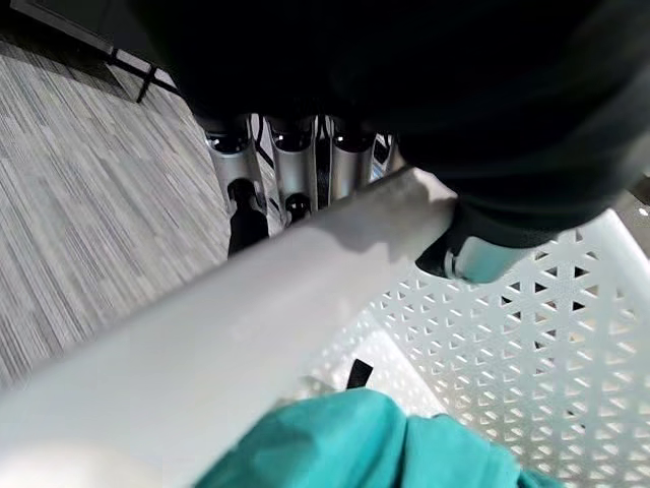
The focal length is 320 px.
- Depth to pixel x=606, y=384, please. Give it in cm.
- 17 cm
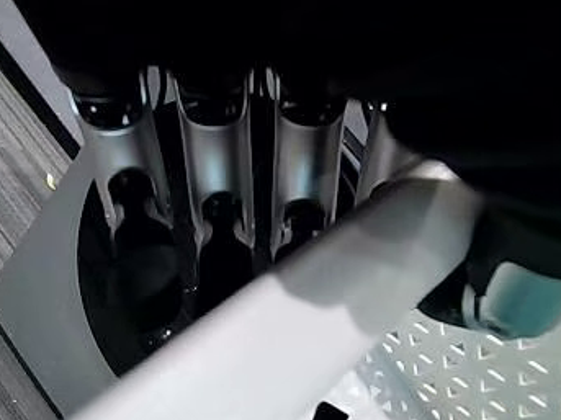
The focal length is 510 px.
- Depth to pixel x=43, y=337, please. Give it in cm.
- 74 cm
